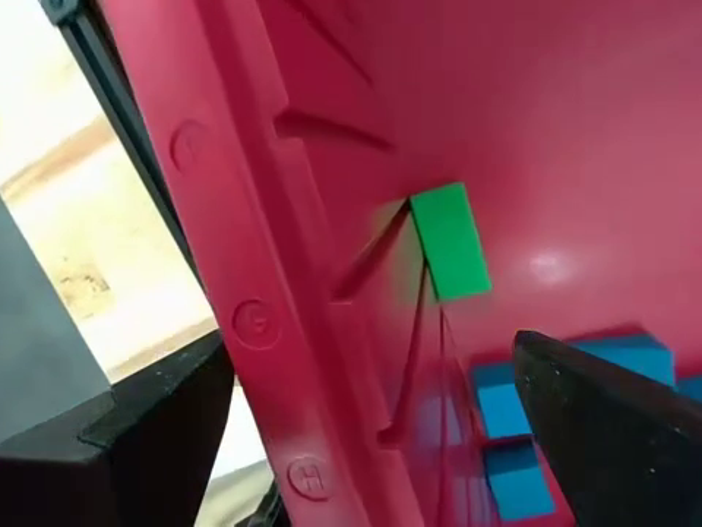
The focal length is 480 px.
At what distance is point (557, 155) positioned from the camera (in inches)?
10.21

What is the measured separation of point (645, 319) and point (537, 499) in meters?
0.119

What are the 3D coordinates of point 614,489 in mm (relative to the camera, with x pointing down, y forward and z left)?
(35, 74, -41)

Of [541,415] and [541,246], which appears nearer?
[541,415]

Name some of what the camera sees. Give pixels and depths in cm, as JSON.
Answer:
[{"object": "green block", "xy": [448, 240], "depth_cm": 26.4}]

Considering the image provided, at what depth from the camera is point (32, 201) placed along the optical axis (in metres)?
0.328

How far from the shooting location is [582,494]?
0.270 feet

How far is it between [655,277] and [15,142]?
41.7 centimetres

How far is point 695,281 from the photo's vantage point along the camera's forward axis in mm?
261

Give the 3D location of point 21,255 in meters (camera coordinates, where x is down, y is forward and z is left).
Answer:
(-0.025, 1.395, 1.008)

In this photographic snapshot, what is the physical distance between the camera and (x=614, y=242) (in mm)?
264

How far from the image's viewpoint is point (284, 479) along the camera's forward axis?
0.084 meters

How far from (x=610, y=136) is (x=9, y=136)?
382mm

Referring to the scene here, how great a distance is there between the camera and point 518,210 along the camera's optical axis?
0.268 m

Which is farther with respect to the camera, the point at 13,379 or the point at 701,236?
the point at 13,379

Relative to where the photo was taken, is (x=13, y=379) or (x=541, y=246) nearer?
(x=541, y=246)

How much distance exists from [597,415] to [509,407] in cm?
20.6

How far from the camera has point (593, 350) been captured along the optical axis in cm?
26.8
